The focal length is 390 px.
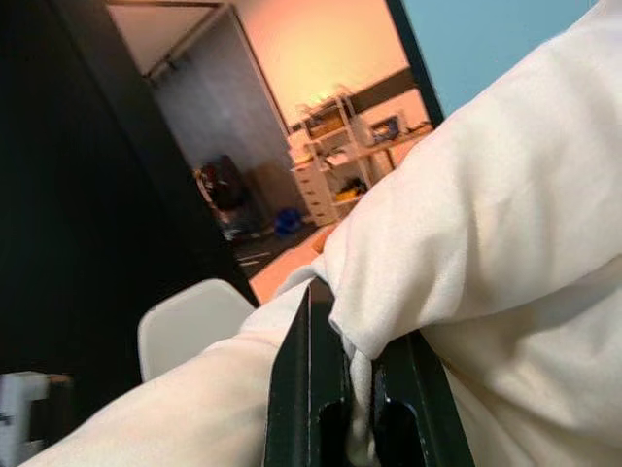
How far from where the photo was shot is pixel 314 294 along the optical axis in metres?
0.085

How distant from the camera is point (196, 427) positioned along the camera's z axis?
76 millimetres

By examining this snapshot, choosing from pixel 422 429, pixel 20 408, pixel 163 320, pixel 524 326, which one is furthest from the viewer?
pixel 163 320

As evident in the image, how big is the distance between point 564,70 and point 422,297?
6.6 cm

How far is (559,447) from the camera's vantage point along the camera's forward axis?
0.298 ft

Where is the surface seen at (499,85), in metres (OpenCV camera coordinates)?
(0.046, -0.035, 0.098)

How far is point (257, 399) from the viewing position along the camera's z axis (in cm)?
8.6

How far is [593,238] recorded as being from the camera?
3.14 inches

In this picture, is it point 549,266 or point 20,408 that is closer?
point 549,266

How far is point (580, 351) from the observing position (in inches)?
3.37

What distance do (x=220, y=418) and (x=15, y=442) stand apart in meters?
0.167

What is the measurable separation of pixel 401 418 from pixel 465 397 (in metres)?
0.031

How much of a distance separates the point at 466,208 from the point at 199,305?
0.845 metres

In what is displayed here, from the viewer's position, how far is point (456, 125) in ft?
0.299

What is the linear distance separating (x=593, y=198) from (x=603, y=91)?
0.027 metres

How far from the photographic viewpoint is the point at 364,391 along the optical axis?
0.233 feet

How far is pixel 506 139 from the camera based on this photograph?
8.4 cm

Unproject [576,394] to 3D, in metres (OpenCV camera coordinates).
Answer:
(0.058, 0.037, 0.087)

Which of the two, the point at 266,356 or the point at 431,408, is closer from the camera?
the point at 431,408

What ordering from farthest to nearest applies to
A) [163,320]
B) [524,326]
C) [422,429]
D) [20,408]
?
[163,320] > [20,408] > [524,326] > [422,429]

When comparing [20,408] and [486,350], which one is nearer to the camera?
[486,350]

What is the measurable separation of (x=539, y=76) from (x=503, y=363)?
68 mm

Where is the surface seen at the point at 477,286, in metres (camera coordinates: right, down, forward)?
(0.032, 0.012, 0.078)
